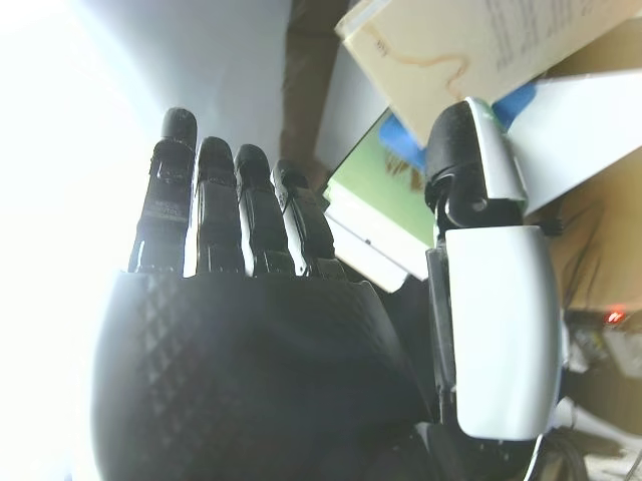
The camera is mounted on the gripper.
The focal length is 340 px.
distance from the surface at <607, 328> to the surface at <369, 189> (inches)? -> About 24.7 inches
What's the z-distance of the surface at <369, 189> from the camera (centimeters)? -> About 41.8 centimeters
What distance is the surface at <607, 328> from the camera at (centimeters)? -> About 67.5 centimeters
